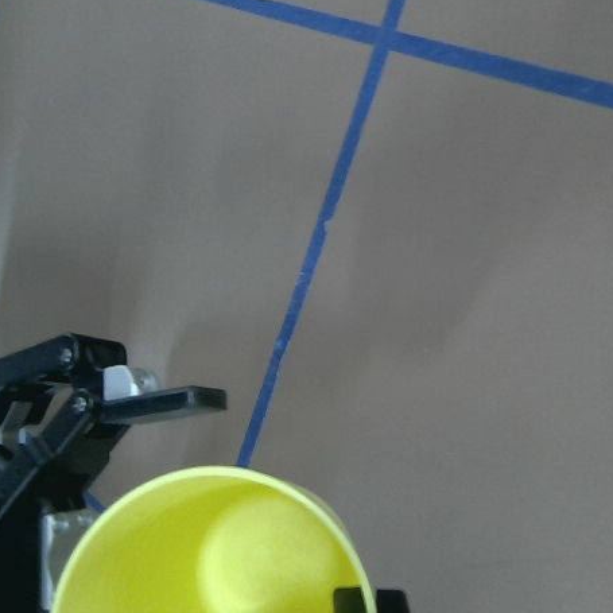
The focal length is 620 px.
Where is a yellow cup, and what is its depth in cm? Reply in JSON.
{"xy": [206, 539], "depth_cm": 20.2}
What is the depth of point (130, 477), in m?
0.460
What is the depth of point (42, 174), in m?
0.484
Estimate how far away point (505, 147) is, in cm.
29.4
